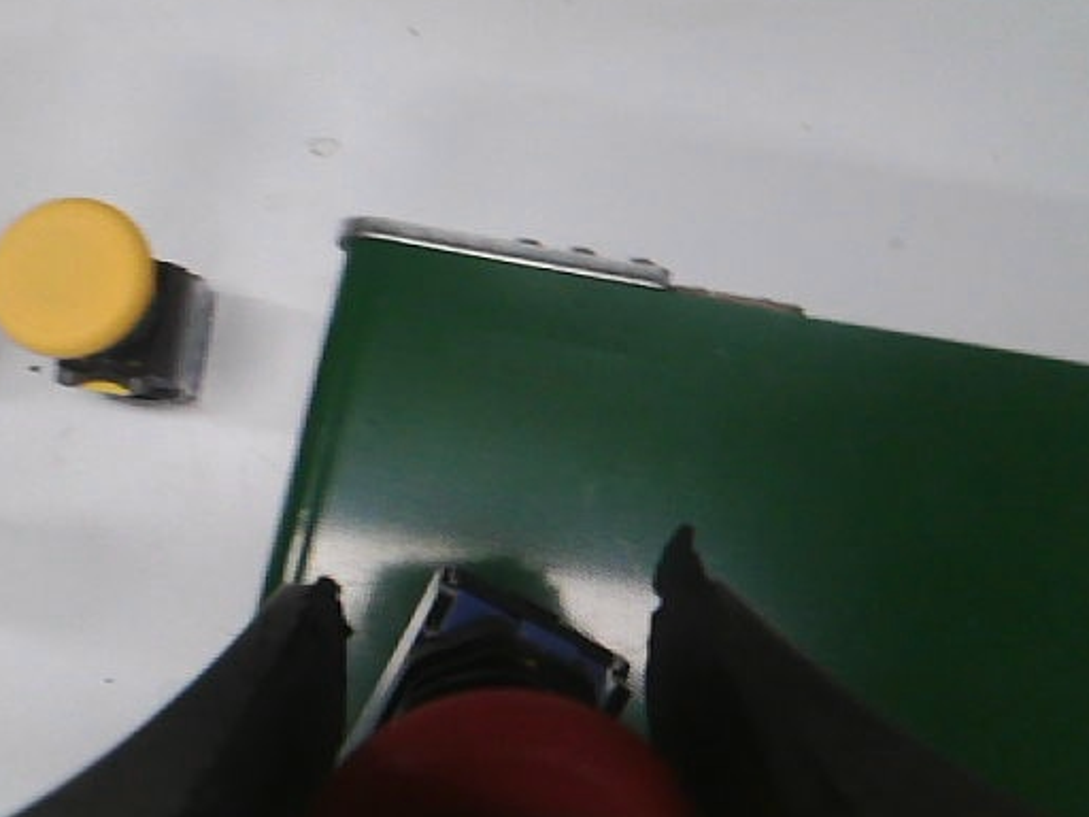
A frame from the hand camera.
grip width for the yellow button at (x=73, y=269) = 4cm
